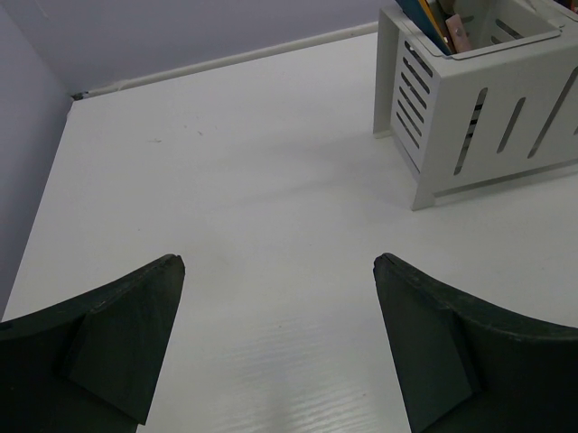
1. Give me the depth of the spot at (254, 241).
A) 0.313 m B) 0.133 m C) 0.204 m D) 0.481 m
A)
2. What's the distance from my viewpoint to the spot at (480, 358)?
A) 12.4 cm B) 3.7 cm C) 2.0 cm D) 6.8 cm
D)
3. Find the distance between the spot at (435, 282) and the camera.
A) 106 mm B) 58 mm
A)
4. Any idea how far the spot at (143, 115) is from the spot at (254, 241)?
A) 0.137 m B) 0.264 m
B)
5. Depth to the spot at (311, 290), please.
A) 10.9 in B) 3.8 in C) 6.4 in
A)
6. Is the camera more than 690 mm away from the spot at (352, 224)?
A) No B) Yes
A)
